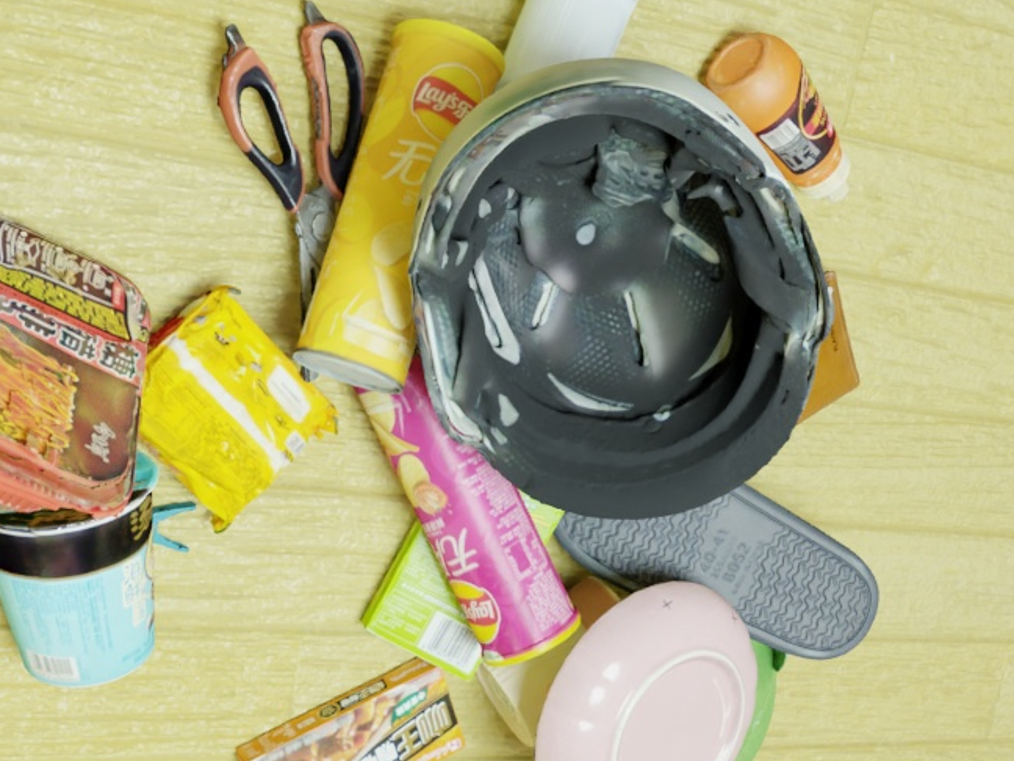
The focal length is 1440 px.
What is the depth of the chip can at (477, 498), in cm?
93.5
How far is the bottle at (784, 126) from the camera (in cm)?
100.6
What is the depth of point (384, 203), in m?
0.823
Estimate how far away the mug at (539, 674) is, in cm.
101.9
